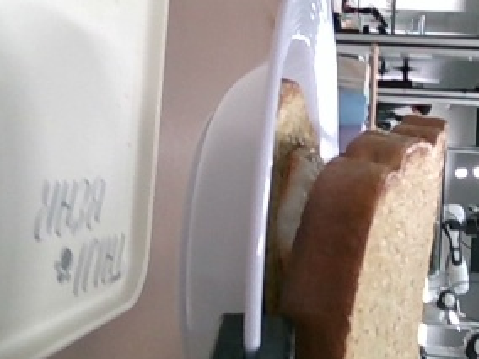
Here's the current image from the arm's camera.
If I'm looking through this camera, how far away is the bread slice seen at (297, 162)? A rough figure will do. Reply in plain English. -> Somewhere near 20 centimeters.
